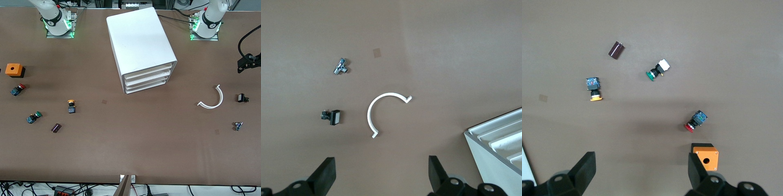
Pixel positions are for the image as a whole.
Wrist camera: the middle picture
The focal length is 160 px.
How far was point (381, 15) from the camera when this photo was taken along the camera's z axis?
527mm

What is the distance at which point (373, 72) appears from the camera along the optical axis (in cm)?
55.0

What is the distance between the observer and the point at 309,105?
0.566 meters

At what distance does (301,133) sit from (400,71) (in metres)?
0.430

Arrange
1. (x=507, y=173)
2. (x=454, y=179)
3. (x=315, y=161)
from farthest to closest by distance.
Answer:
(x=315, y=161), (x=507, y=173), (x=454, y=179)

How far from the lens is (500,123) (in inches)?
21.31

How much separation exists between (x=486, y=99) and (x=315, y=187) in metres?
0.592

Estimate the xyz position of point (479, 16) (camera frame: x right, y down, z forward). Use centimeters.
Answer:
(28.9, -27.9, 52.3)

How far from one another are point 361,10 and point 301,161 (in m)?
0.587

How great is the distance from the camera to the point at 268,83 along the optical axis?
1.832 ft

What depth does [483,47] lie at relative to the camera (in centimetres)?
53.5

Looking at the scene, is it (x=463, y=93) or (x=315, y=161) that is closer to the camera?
(x=463, y=93)

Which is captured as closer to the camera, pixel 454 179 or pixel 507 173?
pixel 454 179

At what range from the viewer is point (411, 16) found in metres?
0.526

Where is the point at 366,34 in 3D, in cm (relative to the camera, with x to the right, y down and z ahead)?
(-8.8, -22.1, 53.4)

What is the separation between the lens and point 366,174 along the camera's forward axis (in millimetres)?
595

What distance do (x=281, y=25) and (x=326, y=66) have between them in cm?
20.2
